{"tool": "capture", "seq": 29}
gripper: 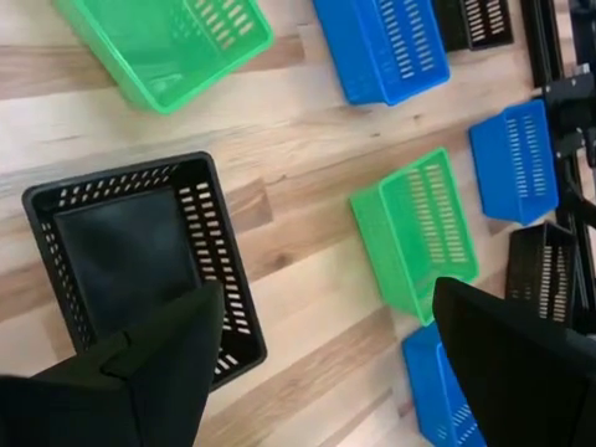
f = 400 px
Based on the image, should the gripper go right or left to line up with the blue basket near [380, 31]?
right
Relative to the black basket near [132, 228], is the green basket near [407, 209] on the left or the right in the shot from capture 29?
right
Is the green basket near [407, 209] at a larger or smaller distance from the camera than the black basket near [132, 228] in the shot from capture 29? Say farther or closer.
farther
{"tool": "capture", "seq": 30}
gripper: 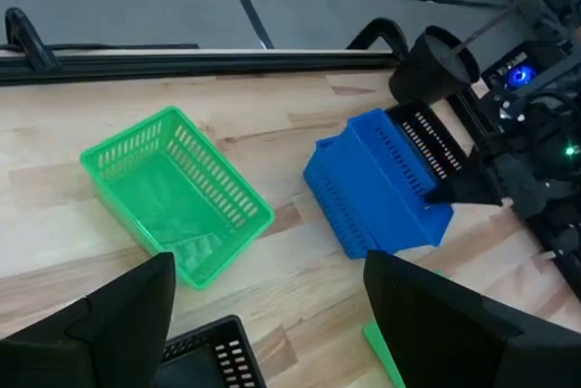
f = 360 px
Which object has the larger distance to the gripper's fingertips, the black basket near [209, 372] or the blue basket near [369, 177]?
blue basket
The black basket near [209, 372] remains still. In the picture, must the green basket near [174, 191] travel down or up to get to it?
down
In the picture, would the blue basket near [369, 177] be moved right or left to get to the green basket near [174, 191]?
left
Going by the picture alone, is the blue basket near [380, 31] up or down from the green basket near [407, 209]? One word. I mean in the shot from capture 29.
up
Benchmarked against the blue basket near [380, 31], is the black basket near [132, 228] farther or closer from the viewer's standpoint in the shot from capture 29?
closer
